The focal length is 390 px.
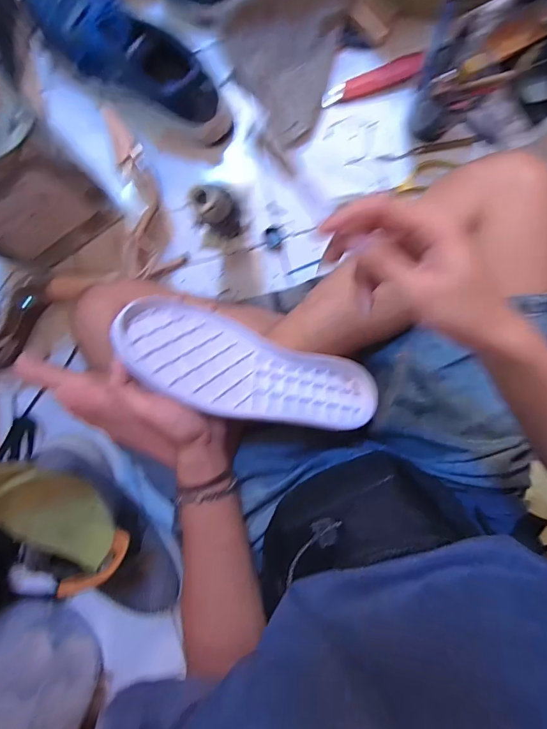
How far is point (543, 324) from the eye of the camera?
1.345 feet

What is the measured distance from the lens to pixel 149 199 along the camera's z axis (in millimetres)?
530

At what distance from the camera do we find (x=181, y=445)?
37.8 centimetres

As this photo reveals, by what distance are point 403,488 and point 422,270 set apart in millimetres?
226

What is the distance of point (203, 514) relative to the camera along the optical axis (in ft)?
1.28

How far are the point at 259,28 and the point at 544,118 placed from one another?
0.40m

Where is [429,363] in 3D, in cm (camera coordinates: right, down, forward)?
(17.0, -0.2, 42.7)

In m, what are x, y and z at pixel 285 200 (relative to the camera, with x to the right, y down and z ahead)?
(0.018, -0.240, 0.564)

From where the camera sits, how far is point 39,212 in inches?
18.66

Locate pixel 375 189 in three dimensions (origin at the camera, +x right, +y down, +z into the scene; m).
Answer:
(0.156, -0.267, 0.585)

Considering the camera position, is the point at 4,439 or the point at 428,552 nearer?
the point at 428,552

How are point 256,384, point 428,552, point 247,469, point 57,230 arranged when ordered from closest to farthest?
point 428,552 < point 256,384 < point 247,469 < point 57,230

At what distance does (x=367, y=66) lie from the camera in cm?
55.1

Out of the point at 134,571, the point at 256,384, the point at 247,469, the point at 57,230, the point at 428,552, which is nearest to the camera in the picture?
the point at 428,552

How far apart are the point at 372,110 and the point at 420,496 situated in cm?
53.0

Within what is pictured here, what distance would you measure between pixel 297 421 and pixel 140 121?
1.497 ft

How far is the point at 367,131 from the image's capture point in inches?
22.16

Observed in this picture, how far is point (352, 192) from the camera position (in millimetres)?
581

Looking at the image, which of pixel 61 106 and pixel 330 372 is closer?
pixel 330 372

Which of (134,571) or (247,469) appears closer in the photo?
(247,469)

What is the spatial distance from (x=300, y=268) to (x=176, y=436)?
1.095ft

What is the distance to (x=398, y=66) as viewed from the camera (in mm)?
549

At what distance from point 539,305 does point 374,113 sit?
1.211ft
